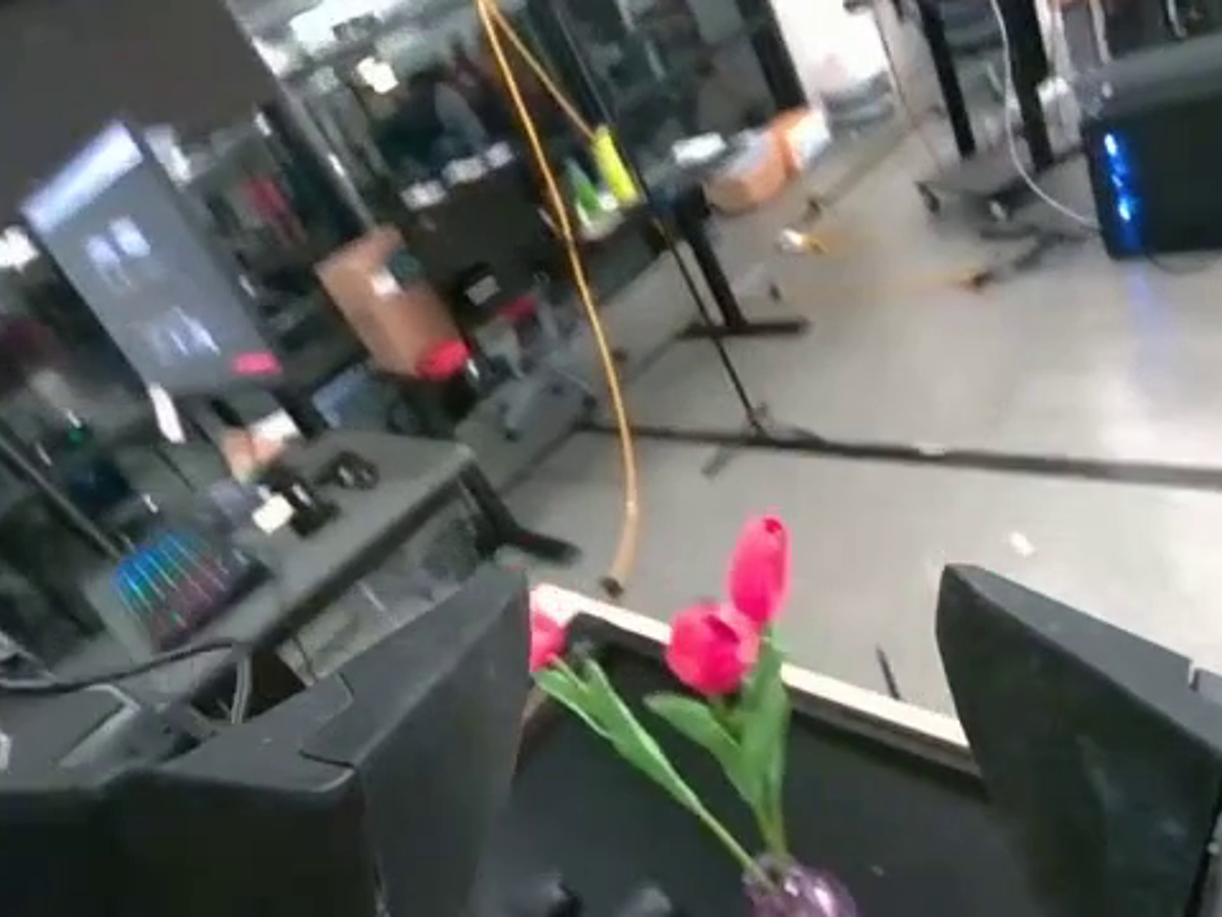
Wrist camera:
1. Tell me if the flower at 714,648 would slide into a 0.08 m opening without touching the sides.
yes
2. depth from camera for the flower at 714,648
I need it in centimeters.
31.7 cm
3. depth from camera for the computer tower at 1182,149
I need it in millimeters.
2472 mm
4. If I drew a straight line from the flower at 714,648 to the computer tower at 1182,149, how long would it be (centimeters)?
282.1 cm
